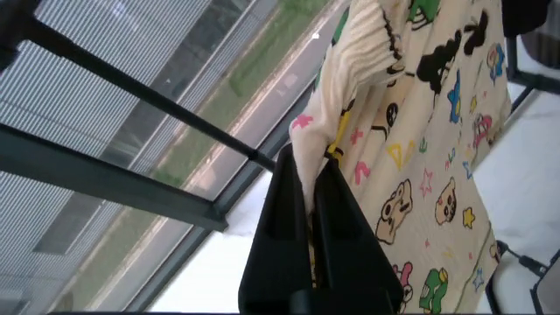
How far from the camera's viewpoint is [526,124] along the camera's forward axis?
107.8 centimetres

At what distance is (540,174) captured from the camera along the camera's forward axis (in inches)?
39.07

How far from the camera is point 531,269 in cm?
87.5

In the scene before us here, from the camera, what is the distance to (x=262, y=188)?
1765 millimetres

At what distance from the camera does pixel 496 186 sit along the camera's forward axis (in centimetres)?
105.9

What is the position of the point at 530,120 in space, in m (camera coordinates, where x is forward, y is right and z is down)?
(1.076, 0.963, -0.144)

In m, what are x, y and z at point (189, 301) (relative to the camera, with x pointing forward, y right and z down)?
(1.780, -0.548, 0.898)

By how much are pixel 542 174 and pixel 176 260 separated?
189.6cm

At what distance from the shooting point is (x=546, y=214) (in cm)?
93.5

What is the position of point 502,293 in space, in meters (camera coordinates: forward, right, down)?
(0.906, 0.721, 0.433)

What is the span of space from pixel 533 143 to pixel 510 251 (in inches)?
16.17

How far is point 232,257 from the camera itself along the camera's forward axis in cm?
171.8

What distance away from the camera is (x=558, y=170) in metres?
0.969

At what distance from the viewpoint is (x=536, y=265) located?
0.870 meters
